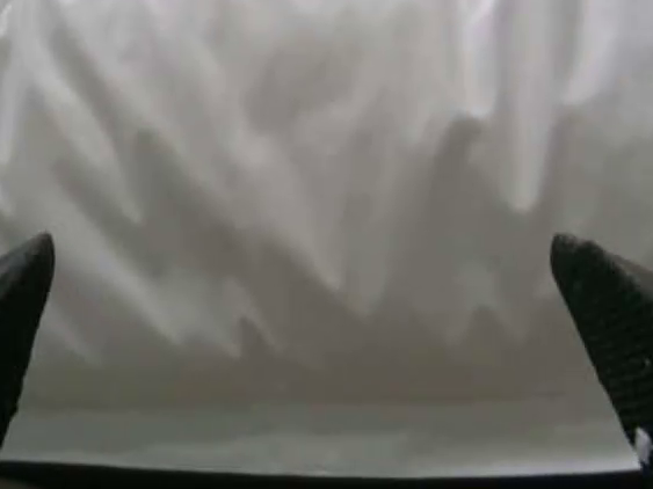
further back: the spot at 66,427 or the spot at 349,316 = spot at 66,427
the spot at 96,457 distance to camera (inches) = 16.2
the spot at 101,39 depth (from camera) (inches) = 13.6
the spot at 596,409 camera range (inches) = 14.3
